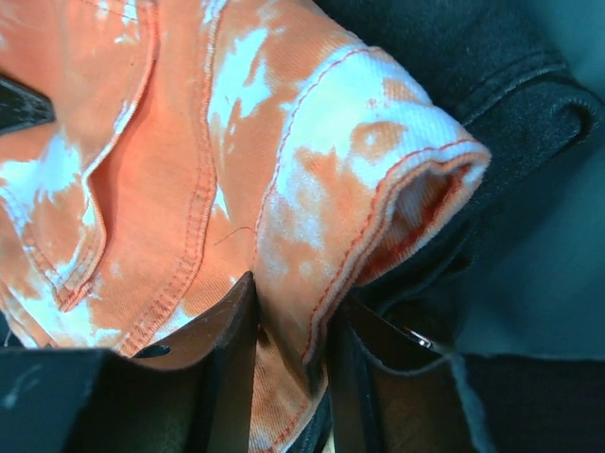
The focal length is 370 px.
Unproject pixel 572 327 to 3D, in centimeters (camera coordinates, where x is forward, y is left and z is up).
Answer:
(13.8, -10.2, -3.7)

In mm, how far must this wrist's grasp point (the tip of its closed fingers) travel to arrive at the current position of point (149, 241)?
68

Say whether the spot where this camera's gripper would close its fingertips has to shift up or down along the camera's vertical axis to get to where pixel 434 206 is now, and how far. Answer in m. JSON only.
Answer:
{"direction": "up", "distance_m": 0.026}

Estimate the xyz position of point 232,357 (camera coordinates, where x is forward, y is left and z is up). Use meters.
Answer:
(0.071, 0.013, -0.025)

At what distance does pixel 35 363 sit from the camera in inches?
1.29

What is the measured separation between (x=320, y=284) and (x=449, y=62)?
0.086m

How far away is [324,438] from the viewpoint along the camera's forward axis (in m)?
0.166

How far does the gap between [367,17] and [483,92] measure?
5.2 cm

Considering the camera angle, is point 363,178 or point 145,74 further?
point 145,74

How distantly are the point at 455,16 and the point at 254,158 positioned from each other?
0.082 m

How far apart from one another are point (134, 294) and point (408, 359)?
134 millimetres

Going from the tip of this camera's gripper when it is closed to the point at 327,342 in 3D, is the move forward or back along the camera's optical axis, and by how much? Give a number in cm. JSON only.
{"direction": "back", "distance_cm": 3.7}

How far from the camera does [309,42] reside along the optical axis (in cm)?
10.9

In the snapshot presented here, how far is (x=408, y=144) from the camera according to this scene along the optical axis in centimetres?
8.8

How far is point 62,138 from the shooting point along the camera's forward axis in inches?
7.45

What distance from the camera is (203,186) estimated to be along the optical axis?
151mm

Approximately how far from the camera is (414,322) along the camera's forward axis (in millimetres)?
141

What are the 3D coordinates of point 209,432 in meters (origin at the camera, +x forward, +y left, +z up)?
(0.062, 0.016, -0.034)

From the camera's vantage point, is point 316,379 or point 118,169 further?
point 118,169

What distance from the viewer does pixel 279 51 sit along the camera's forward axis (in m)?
0.114

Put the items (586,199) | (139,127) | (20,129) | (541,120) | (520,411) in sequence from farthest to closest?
(20,129) > (139,127) > (586,199) > (541,120) > (520,411)

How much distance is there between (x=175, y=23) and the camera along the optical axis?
5.67 inches

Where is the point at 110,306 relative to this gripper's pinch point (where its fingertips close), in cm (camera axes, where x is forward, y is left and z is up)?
(2.2, 8.6, -1.6)

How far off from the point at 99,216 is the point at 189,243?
5.4cm

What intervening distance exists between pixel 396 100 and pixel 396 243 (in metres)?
0.039

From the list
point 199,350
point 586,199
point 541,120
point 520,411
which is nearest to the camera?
point 520,411
